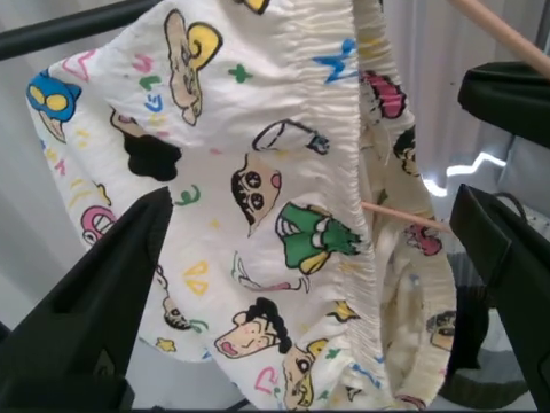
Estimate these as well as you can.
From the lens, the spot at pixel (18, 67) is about 2.6 feet away.
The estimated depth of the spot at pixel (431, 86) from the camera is 4.4 feet.
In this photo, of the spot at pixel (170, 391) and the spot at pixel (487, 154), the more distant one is the spot at pixel (487, 154).
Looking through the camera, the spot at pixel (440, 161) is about 5.2 feet away.
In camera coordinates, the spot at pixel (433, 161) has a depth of 5.2 feet.
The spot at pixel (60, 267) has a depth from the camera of 3.7 feet.
